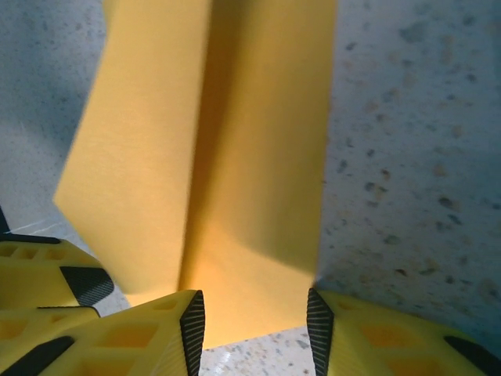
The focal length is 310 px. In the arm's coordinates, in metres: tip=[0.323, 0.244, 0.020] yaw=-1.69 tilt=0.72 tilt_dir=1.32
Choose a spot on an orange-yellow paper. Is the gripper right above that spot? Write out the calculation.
Orange-yellow paper: pixel (249, 247)
Spot straight below the gripper: (280, 285)
Gap right in the image ~ -0.013 m
Gap up in the image ~ 0.009 m
Image right, in the arm's axes = (cos(yaw), sin(yaw)) = (cos(-1.69), sin(-1.69)) = (-0.119, -0.993)
Image up, in the arm's axes = (-sin(yaw), cos(yaw)) = (0.993, -0.119)
Move = gap right * image right + gap up * image up = -0.013 * (-0.119, -0.993) + 0.009 * (0.993, -0.119) = (0.010, 0.012) m
Target = tip + move = (0.323, 0.244) + (0.010, 0.012) = (0.333, 0.256) m
Length of the move = sqrt(0.010**2 + 0.012**2) = 0.016 m
Lined up (within 0.02 m)? 0.016 < 0.02, so yes
